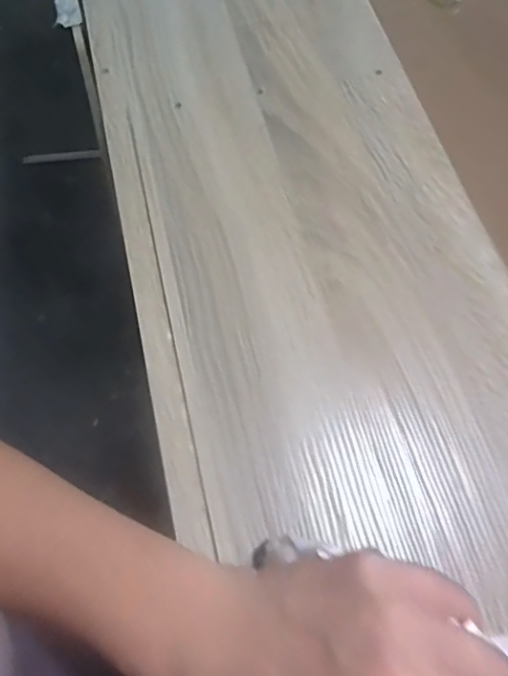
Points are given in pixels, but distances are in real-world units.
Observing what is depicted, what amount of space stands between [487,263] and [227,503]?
0.736 feet

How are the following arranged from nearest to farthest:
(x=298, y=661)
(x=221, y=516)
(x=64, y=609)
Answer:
(x=298, y=661) → (x=64, y=609) → (x=221, y=516)

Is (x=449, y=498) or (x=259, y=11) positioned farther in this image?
(x=259, y=11)

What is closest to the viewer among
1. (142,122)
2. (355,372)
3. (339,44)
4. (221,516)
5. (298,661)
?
(298,661)

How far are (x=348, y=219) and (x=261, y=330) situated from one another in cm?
9.8

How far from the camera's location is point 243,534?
302 mm

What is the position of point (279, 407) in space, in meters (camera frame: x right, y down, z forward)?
(0.014, 0.039, 0.331)

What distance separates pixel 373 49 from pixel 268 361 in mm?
275

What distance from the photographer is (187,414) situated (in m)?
0.32

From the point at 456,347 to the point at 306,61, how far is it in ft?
0.81

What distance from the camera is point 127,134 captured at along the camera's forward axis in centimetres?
38.3

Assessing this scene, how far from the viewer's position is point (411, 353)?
0.35m

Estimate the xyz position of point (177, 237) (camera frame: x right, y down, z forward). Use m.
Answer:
(-0.051, -0.067, 0.360)

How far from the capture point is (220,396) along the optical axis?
33.1cm

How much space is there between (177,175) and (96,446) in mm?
1197

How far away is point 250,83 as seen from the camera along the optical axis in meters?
0.41

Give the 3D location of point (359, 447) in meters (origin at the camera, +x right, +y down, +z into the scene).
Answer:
(0.057, 0.059, 0.324)

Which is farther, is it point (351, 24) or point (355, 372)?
point (351, 24)

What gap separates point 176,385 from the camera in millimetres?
327

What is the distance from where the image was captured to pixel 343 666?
0.637 ft

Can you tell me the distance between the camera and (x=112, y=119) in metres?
0.39

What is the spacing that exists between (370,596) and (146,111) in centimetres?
33.9

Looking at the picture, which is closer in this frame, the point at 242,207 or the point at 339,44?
the point at 242,207
